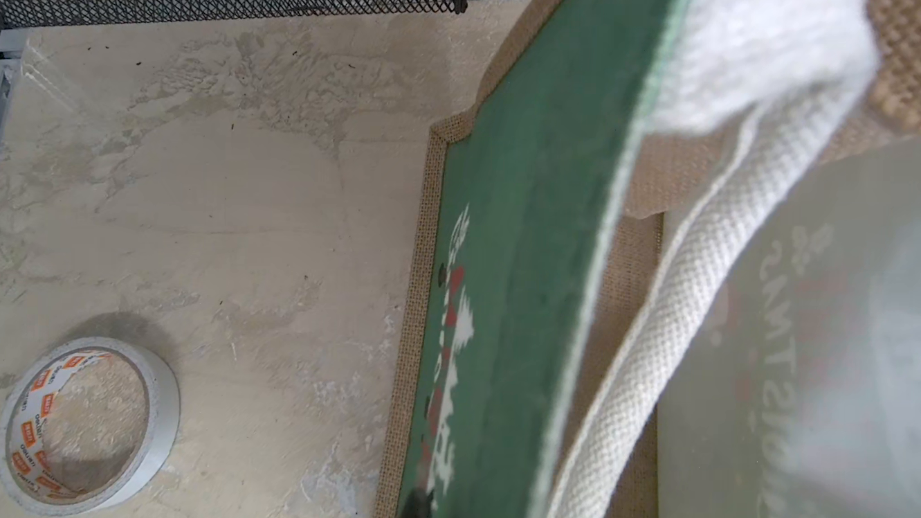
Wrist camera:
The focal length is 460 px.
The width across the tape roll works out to 10 centimeters.
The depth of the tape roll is 26 centimeters.
